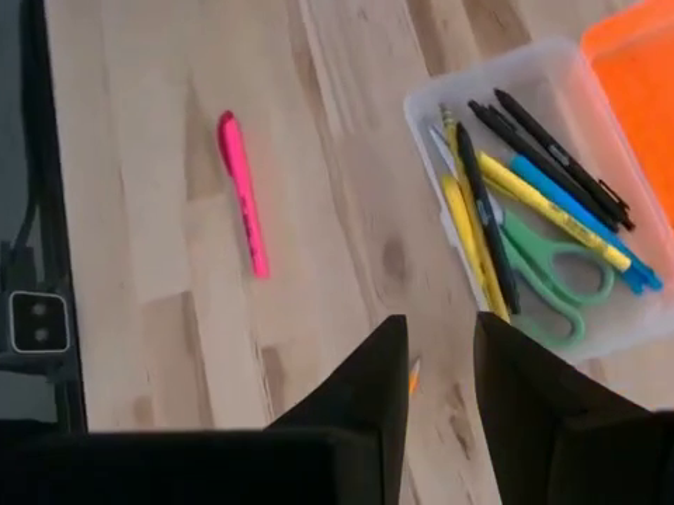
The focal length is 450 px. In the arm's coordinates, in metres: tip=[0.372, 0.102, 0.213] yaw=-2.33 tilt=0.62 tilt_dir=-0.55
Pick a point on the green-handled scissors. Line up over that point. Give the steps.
Green-handled scissors: pixel (546, 272)
Going straight down, the gripper lands at: (458, 353)
Gap right in the picture: about 0.062 m
Gap up in the picture: about 0.053 m
Picture right, in the arm's axes = (cos(yaw), sin(yaw)) = (cos(-2.33), sin(-2.33)) = (-0.688, -0.725)
Picture up, in the arm's axes = (-sin(yaw), cos(yaw)) = (0.725, -0.688)
Move = gap right * picture right + gap up * picture up = 0.062 * (-0.688, -0.725) + 0.053 * (0.725, -0.688) = (-0.004, -0.081) m
Goal = tip + move = (0.372, 0.102) + (-0.004, -0.081) = (0.368, 0.021) m
Length of the move = sqrt((-0.004)^2 + (-0.081)^2) = 0.081 m
Already lined up (within 0.02 m)? 0.081 >= 0.02, so no
